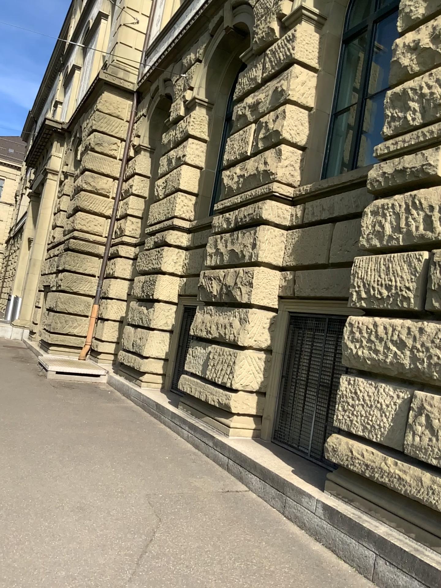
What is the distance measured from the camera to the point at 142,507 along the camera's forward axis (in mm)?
3820

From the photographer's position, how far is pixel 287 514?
402 cm

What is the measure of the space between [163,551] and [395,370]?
2.07 meters

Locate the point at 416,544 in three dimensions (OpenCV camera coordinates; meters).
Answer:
(1.27, 1.66, 3.16)

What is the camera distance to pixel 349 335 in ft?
13.4

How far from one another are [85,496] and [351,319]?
258 cm

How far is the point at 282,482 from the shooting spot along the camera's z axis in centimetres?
439

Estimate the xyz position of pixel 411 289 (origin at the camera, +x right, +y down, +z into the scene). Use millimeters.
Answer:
(1424, 13, 3635)

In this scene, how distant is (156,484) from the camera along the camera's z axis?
4297 mm

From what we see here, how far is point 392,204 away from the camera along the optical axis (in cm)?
392

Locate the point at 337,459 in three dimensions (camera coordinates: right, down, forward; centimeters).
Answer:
(94, 138, 391)

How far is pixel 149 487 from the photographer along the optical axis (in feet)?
13.9

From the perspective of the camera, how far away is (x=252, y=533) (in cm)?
372

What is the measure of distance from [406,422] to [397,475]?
366 millimetres

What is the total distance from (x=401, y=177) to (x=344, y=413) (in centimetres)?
199

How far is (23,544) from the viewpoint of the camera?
3.09m
